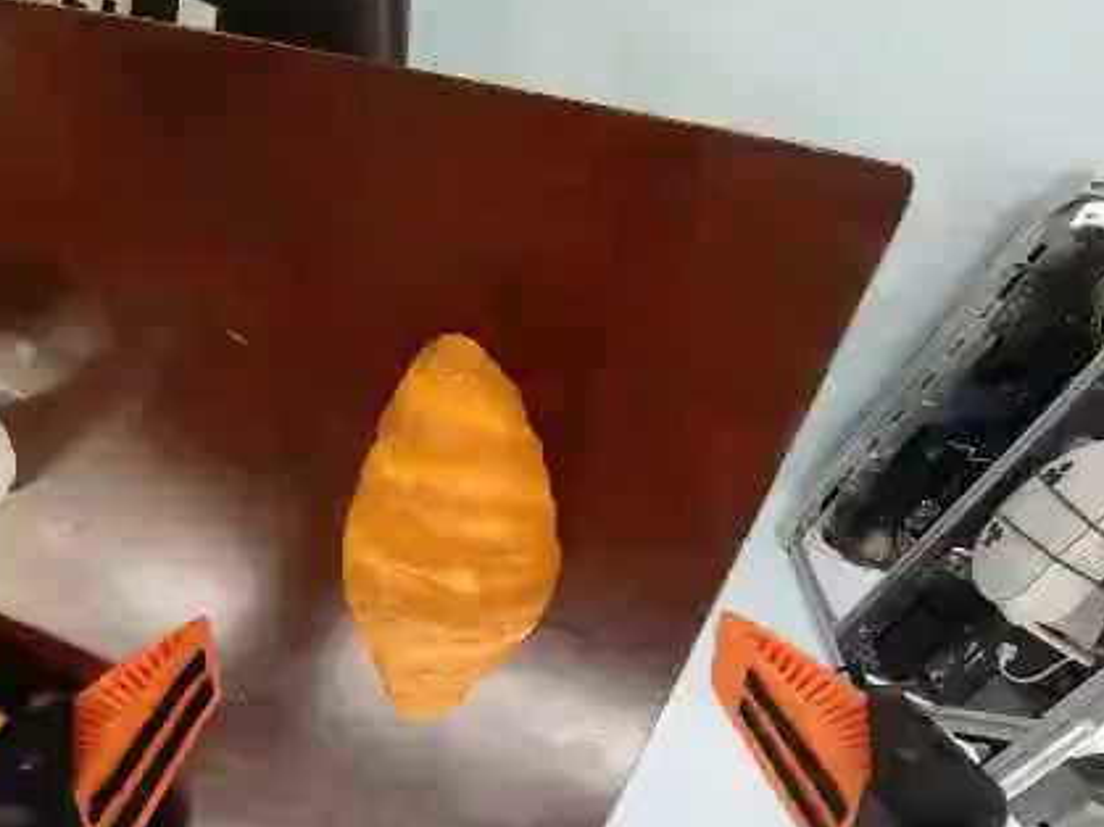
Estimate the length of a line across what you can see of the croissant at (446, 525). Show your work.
Real span ≈ 6.5 cm
Edges: (344, 536), (553, 514)
Span in pixels = √((553 − 344)² + (536 − 514)²) = 210 px
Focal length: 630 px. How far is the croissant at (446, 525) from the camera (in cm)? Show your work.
Distance = focal length × real span / span in pixels = 630 × 6.5 / 210 = 19.5 cm
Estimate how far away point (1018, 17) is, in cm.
67.7
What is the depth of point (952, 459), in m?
0.799
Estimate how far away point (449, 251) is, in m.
0.183
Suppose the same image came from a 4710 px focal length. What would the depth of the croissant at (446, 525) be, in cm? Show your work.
Distance = focal length × real span / span in pixels = 4710 × 6.5 / 210 = 145.8 cm
